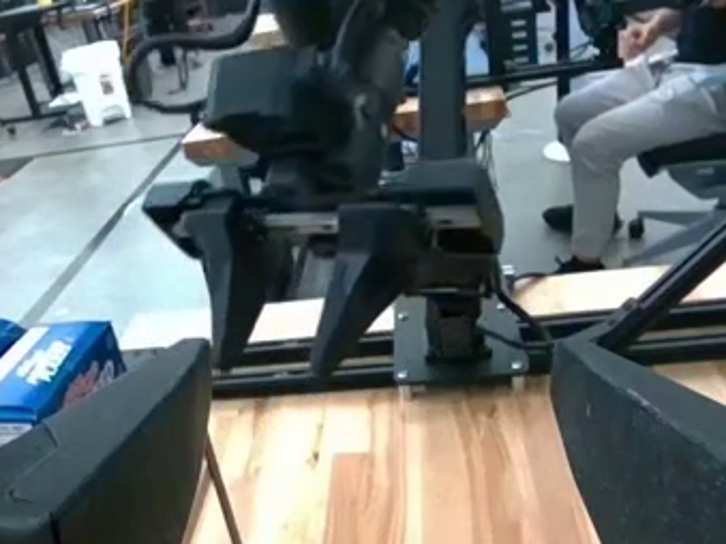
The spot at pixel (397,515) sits 55.2 cm from the camera.
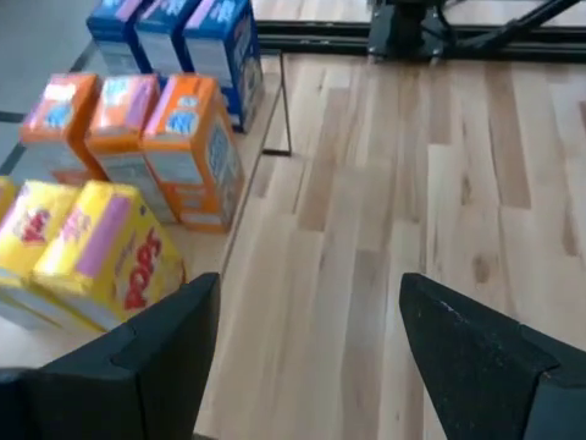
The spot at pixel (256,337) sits 46.6 cm from the camera.
